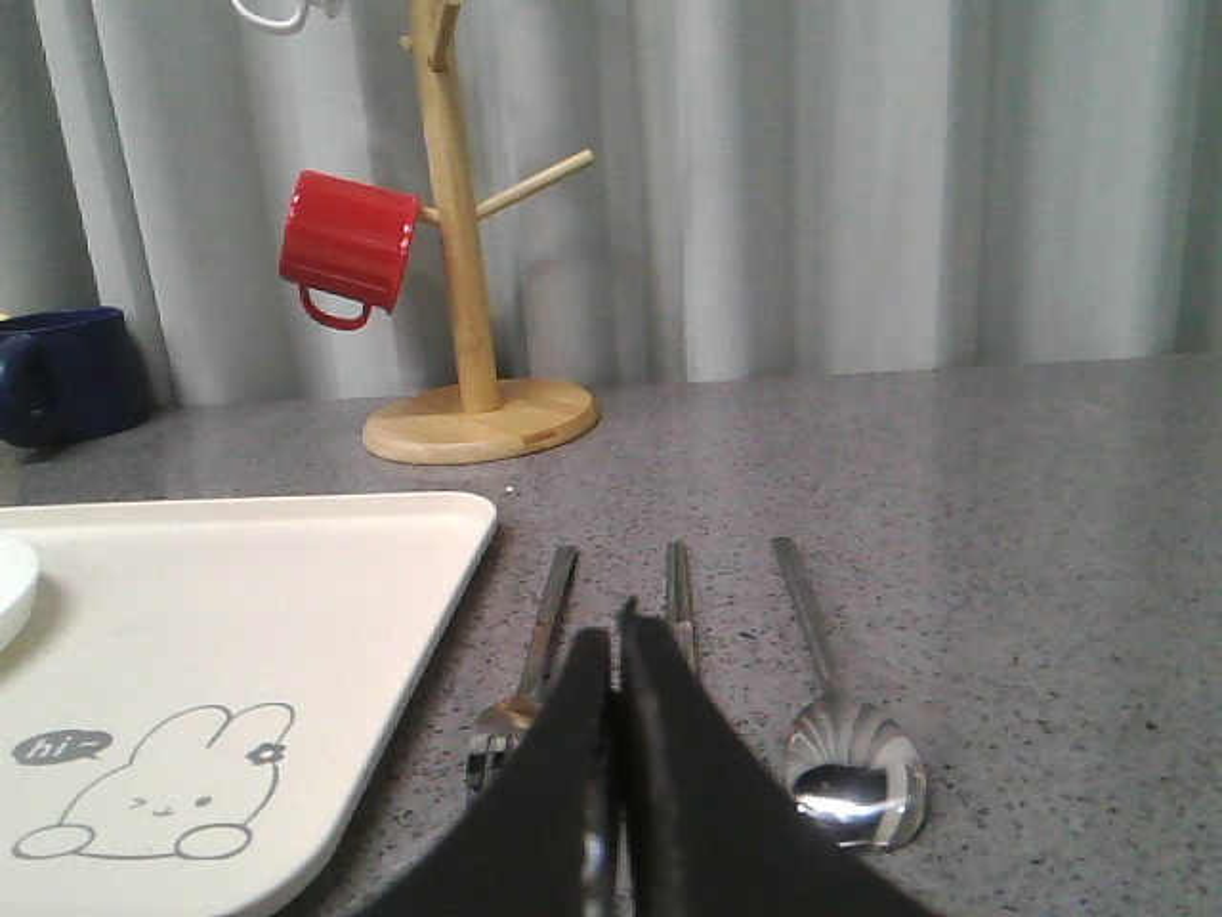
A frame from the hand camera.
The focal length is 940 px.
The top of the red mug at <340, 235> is 15 centimetres above the table.
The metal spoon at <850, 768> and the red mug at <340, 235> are 40 centimetres apart.
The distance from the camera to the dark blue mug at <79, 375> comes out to 63 centimetres.
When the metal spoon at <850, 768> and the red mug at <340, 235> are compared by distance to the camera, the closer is the metal spoon.
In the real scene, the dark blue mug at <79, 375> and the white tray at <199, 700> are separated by 39 centimetres, point to point.
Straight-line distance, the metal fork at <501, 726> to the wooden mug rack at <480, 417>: 33 centimetres.
